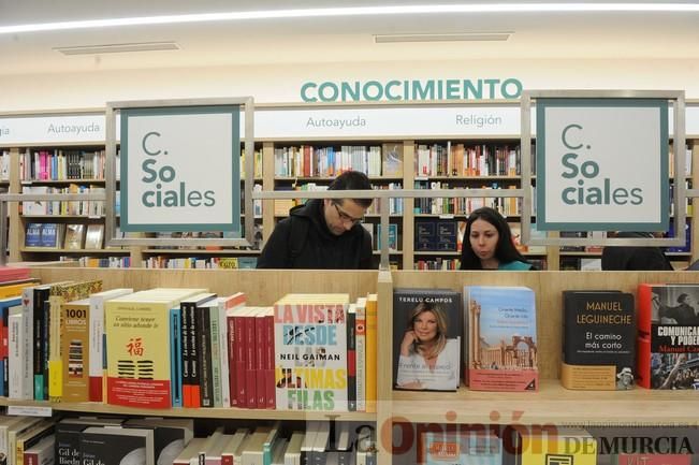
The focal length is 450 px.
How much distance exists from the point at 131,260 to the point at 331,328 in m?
4.12

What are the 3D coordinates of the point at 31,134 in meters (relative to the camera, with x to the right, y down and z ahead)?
(-3.30, -1.02, 4.70)

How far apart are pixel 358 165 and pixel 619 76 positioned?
304 centimetres

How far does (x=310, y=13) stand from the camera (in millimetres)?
3908

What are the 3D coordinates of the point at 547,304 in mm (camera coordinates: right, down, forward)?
(613, 223, 1402)

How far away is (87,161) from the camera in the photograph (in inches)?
189

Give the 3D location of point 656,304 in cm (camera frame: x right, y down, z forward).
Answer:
(87, 20, 128)

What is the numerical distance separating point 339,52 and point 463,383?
4.16m

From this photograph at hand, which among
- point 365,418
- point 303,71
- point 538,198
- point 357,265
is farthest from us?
point 303,71

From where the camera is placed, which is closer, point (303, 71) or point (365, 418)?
point (365, 418)

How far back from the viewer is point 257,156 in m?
4.60

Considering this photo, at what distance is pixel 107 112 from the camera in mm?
1549

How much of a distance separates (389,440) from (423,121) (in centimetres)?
363

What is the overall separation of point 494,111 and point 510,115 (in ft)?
0.51

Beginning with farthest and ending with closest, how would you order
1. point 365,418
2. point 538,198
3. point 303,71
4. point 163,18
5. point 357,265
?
1. point 303,71
2. point 163,18
3. point 357,265
4. point 538,198
5. point 365,418

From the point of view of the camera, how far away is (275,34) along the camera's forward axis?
4.33 metres

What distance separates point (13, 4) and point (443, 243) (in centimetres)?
431

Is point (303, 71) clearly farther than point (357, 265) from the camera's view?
Yes

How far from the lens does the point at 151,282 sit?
5.03 feet

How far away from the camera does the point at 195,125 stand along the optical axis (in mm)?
1485

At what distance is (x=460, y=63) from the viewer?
497 centimetres

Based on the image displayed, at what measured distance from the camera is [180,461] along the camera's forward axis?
1.28 m
